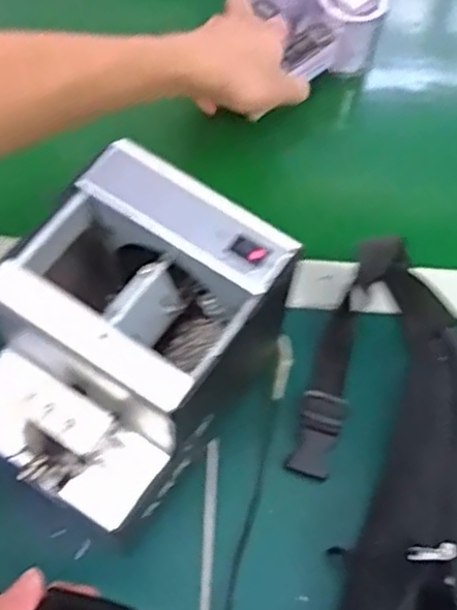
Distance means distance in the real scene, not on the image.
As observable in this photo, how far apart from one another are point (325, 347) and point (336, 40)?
282 millimetres

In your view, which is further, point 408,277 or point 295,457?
point 408,277

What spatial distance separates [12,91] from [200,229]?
0.129m

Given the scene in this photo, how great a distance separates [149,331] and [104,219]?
74 millimetres

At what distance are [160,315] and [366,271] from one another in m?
0.189

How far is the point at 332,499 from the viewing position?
18.50 inches

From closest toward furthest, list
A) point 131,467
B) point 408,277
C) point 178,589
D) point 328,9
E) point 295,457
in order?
1. point 131,467
2. point 178,589
3. point 295,457
4. point 408,277
5. point 328,9

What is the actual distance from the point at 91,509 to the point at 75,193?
177 millimetres

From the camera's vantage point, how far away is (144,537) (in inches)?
18.01

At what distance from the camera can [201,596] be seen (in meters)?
0.438

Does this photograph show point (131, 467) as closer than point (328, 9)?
Yes

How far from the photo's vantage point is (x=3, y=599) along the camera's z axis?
354 millimetres

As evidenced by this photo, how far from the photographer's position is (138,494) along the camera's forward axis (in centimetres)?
38.7

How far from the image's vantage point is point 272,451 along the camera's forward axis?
48.6 cm

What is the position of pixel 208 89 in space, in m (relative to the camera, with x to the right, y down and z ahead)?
(-0.014, -0.144, 0.522)

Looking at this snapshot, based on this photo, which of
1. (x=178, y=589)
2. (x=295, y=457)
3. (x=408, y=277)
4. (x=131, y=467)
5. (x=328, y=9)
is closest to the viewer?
(x=131, y=467)

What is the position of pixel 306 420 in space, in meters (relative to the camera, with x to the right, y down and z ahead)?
(0.056, 0.083, 0.496)

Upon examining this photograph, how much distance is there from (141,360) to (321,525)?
19.1 cm

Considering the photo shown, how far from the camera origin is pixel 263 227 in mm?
398

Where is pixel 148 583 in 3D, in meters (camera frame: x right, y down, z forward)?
(-0.053, 0.183, 0.440)

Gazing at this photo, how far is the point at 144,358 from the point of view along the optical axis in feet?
1.177

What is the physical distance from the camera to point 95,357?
358mm

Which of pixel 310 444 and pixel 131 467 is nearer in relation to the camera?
pixel 131 467
